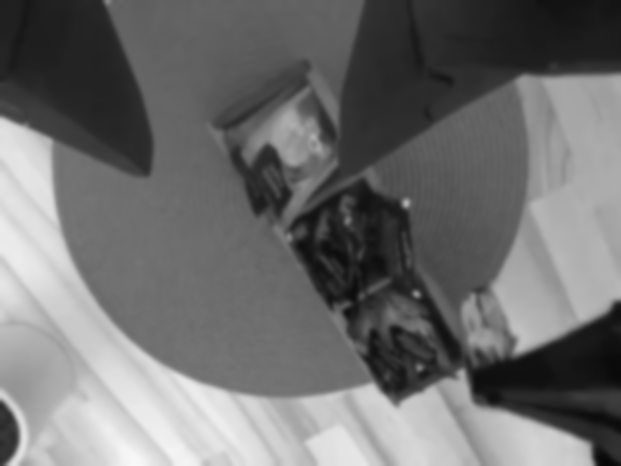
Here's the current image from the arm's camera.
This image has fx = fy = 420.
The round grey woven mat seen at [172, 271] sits 33.8 cm from the camera.
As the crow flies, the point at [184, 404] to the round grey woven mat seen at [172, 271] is 13.1 cm.
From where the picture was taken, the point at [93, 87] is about 7.7 cm away.
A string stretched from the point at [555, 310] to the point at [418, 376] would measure 15.9 cm.
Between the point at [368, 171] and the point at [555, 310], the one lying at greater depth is the point at [555, 310].
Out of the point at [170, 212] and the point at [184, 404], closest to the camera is the point at [170, 212].
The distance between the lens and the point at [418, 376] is 31.1 cm.
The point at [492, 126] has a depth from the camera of 33.3 cm.
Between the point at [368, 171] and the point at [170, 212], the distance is 15.7 cm.
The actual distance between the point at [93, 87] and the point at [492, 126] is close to 31.8 cm.
